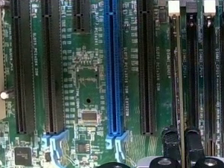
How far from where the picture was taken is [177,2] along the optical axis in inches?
6.26

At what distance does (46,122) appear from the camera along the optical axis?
0.641 feet

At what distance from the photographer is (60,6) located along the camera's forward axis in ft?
0.63

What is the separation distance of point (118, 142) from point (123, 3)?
0.280 feet

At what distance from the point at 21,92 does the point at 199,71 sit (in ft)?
0.37

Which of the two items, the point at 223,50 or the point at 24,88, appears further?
the point at 24,88

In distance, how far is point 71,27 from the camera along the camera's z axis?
7.62 inches

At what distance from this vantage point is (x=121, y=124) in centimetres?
18.6

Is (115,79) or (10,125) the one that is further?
(10,125)

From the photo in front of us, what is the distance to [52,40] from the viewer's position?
0.19 meters

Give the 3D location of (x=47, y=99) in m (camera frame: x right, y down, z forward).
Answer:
(-0.040, 0.010, 0.194)

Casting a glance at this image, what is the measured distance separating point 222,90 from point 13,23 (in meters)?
0.14

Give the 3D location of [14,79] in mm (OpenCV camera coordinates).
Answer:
(-61, -4, 197)

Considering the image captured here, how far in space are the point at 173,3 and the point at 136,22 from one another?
0.03 meters

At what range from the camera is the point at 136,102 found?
0.623 ft

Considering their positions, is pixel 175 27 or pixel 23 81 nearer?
pixel 175 27

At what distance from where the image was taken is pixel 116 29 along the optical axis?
17.7 cm

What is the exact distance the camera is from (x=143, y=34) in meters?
0.17

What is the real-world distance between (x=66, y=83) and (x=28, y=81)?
0.96 inches

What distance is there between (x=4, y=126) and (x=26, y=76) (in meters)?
0.04

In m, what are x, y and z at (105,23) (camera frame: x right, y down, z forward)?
(-0.003, -0.036, 0.177)
